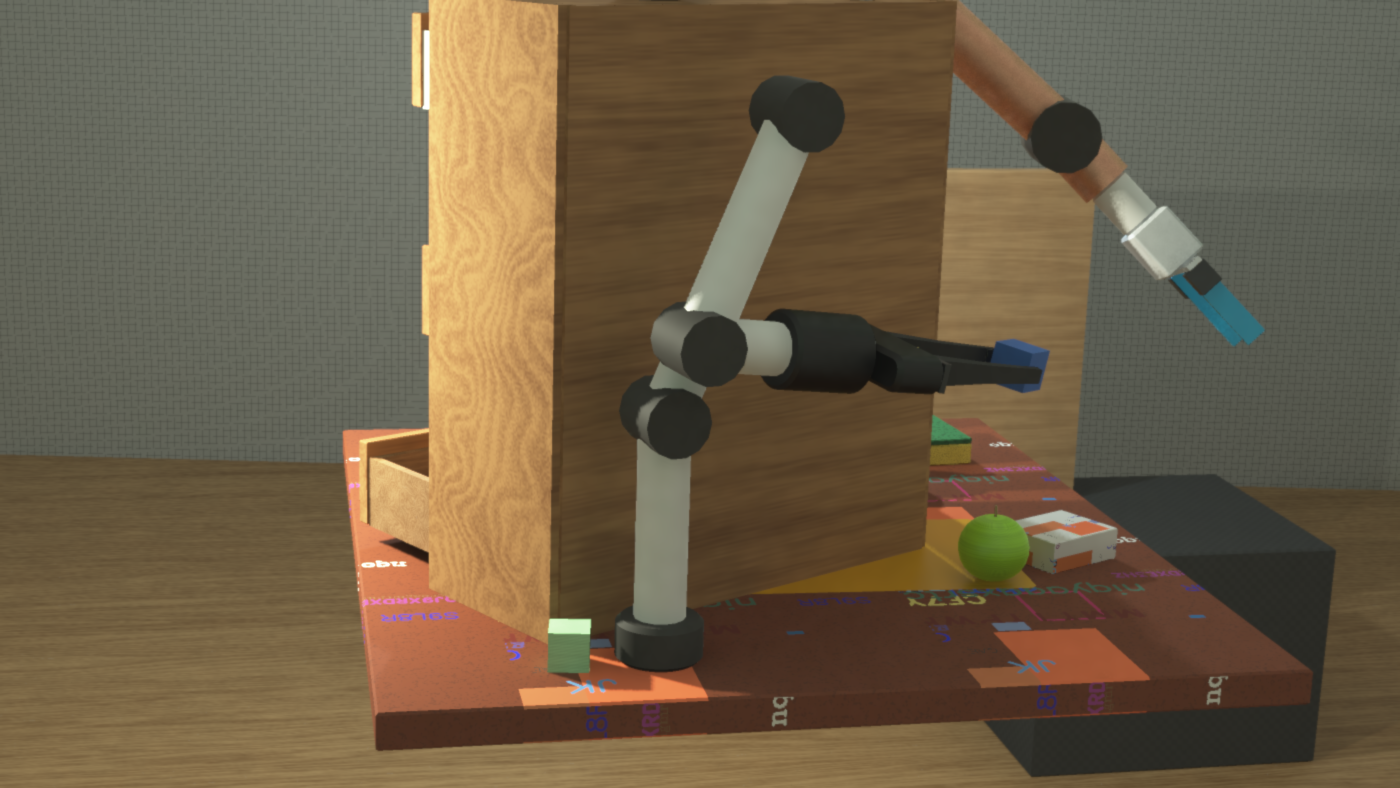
[request] how far away is the block at [569, 645] from the box at [1067, 541]
[reply] 0.51m.
[request] Where along the depth axis is the spot at pixel [375, 530], counting from the camera?
[reply] 1.89m.
[request] Is the block at [569, 645] more in the foreground than the box at [1067, 541]?
[reply] Yes.
[request] How far into the scene is the spot at pixel [300, 9], counting from the camera?
[reply] 5.17m.
